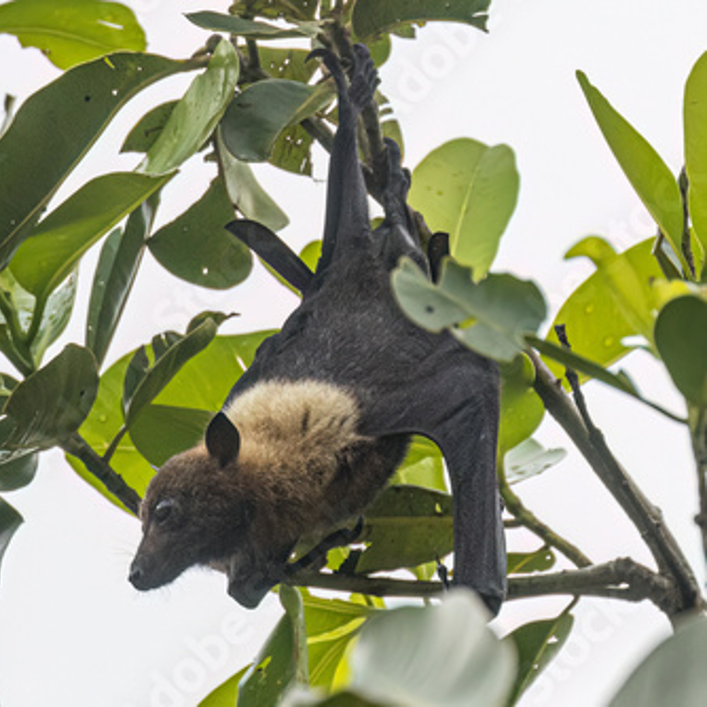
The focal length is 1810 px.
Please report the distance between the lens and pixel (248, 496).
83.1 cm
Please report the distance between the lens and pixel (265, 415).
86.3 cm
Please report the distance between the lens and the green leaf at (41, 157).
71.2 cm
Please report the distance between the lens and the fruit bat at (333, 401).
85.2 cm
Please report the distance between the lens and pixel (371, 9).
77.9 cm
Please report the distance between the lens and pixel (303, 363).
86.8 cm
